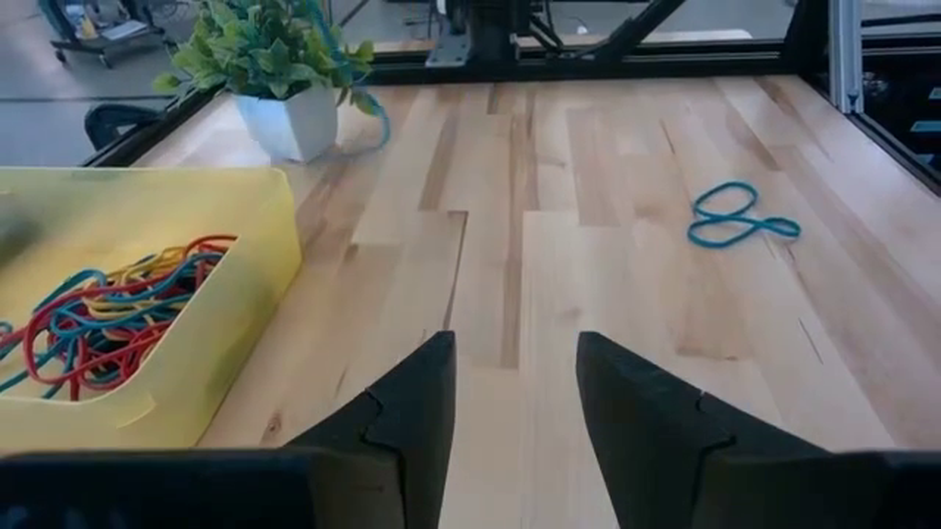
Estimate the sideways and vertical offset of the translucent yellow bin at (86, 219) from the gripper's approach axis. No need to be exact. Left by 0.31 meters and down by 0.03 meters
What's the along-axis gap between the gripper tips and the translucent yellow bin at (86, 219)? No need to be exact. 0.26 meters
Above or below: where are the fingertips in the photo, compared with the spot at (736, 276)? Below
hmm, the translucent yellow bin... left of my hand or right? Left
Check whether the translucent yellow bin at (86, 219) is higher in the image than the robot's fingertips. Yes
